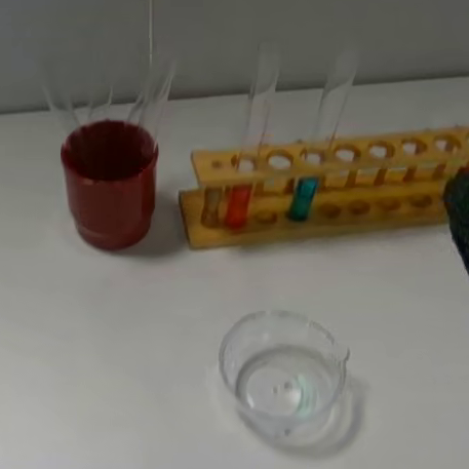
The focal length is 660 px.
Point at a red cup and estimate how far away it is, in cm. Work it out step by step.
Location: (108, 150)
Edges: (109, 120), (109, 249)
Size in the image = 249 - 120 = 129 px
Real size: about 11.3 cm
Distance = focal length * real size / size in the image = 660 * 11.3 / 129 = 57.8 cm
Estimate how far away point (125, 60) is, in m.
0.708
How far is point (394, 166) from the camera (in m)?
0.548
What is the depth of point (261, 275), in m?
0.561
